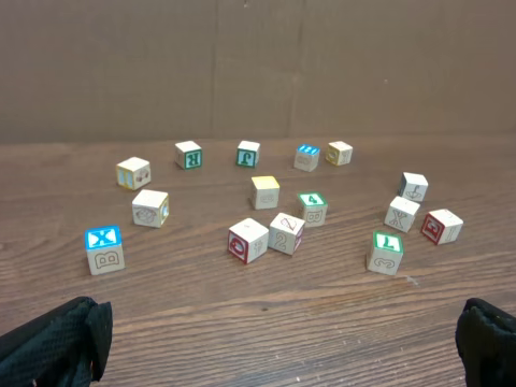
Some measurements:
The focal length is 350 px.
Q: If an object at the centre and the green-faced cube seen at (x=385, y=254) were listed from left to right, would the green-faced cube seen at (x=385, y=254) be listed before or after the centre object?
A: after
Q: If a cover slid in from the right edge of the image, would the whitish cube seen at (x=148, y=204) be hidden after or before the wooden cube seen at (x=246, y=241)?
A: after
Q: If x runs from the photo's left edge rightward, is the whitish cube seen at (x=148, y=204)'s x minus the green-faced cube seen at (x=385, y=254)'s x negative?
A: yes
